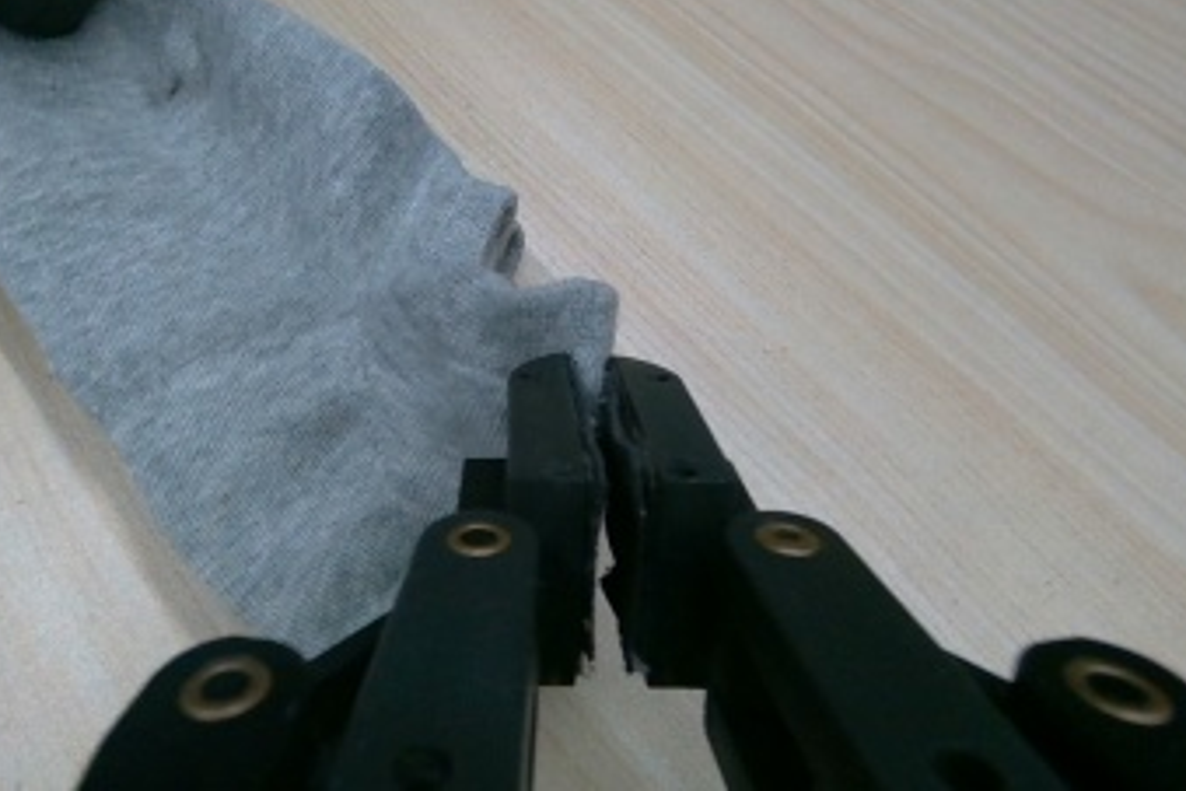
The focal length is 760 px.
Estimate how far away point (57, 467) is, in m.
0.132
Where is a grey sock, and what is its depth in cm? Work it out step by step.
Pixel: (250, 246)
Edges: (89, 407), (393, 84)
Apparent size = √((393 - 89)² + (407 - 84)²) = 444 px
Physical size ≈ 7.0 cm
Distance from the camera = focal length × physical size / apparent size = 760 × 7.0 / 444 = 12.0 cm
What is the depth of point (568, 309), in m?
0.100
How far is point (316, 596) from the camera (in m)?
0.096
